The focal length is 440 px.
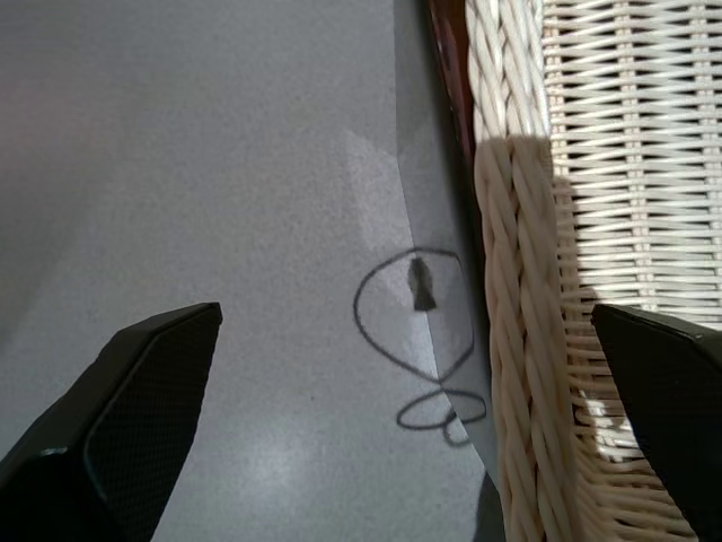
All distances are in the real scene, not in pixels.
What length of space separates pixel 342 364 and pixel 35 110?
67.0cm

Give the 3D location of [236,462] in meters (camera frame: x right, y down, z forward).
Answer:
(-0.165, 0.252, 0.595)

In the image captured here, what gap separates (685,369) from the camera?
0.076 metres

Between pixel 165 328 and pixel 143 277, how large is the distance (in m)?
0.626

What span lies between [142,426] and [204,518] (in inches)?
25.03

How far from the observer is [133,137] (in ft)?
2.181

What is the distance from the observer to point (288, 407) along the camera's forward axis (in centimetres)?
57.7

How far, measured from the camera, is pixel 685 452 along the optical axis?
0.253 ft

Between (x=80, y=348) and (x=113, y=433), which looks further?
(x=80, y=348)

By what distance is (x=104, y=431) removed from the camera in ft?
0.215

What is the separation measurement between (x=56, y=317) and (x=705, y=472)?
2.708 feet

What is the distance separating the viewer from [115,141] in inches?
26.58

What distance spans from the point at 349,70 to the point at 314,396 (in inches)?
16.61

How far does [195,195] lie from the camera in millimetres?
627

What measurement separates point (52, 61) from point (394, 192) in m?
0.627

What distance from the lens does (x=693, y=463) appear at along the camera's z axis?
75mm

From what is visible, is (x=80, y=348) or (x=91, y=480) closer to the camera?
(x=91, y=480)

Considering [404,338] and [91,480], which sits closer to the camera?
[91,480]

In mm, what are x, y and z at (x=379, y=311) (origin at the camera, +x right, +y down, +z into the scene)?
(26, 44, 548)

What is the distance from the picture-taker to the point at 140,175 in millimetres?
658

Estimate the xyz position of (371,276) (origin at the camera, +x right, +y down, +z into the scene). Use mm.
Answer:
(16, 1, 553)
